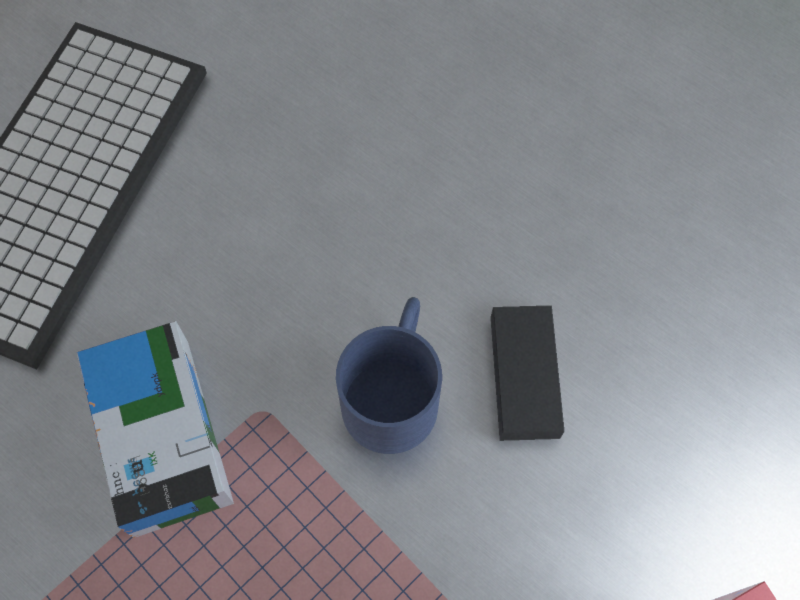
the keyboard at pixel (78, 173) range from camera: 32.2 inches
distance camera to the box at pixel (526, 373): 29.4 inches
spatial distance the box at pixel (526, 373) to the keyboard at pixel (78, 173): 16.0 inches
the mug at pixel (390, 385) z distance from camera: 30.0 inches
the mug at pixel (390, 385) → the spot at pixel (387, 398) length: 0.4 inches
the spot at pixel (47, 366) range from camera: 30.3 inches
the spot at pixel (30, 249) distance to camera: 31.2 inches
